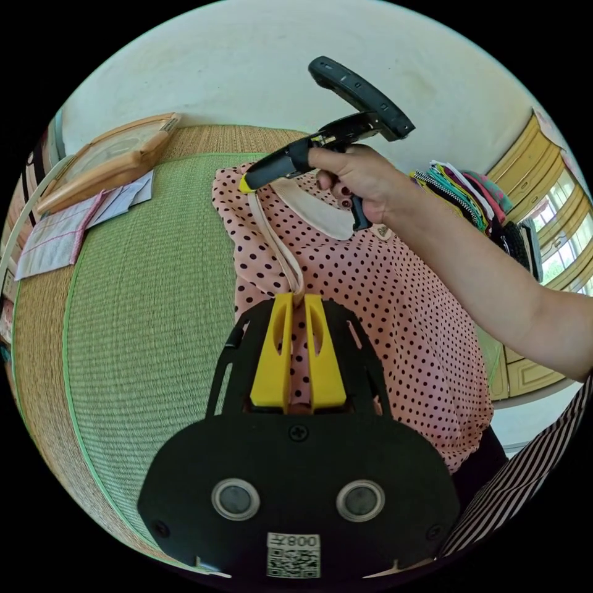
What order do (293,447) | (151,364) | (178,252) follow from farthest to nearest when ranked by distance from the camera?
(178,252), (151,364), (293,447)

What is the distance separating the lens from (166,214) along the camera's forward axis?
262mm

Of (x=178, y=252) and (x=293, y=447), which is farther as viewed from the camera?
(x=178, y=252)

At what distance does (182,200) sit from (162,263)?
16.6cm

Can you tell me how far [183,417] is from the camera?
16.6 cm

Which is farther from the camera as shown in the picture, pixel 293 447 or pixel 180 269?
pixel 180 269

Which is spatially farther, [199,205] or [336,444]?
[199,205]

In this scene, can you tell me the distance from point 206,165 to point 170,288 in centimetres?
37.7

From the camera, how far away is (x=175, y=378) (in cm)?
18.3

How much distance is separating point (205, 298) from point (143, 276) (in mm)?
120

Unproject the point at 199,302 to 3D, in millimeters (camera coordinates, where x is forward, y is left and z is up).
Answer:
(232, 145, 1)

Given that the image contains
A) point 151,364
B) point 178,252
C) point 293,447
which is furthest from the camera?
point 178,252

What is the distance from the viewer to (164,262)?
0.762ft

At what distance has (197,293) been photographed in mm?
236

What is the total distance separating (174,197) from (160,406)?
398 mm

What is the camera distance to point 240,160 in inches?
15.34

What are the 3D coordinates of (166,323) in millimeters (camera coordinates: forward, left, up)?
(203, 187, -29)

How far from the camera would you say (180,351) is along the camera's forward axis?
0.199 metres

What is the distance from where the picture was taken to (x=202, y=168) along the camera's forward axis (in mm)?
338

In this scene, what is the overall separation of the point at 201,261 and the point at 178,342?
0.133 m

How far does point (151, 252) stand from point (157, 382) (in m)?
0.212

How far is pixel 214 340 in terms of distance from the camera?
221 millimetres

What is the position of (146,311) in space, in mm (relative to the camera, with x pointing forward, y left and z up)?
(197, 226, -13)
